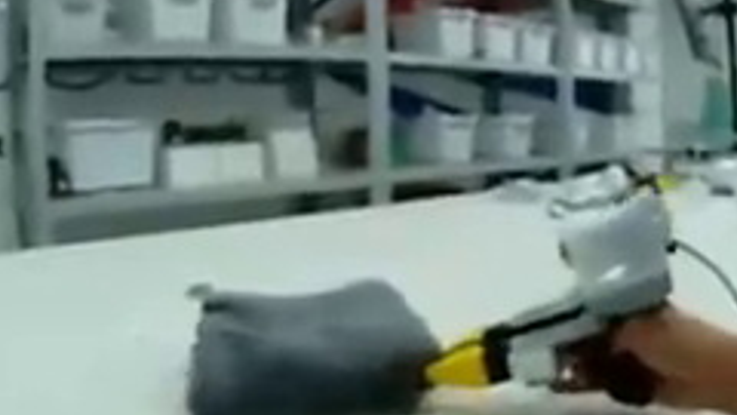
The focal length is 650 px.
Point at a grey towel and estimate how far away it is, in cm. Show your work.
Pixel: (339, 355)
Endpoints: (192, 362), (437, 348)
Size in pixels = sqrt((437 - 192)^2 + (362 - 348)^2) = 245 px
Real size ≈ 18.4 cm
Distance = focal length * real size / size in pixels = 650 * 18.4 / 245 = 48.8 cm
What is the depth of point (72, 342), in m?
0.643
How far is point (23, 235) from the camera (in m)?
2.636
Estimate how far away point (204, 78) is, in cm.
313.2
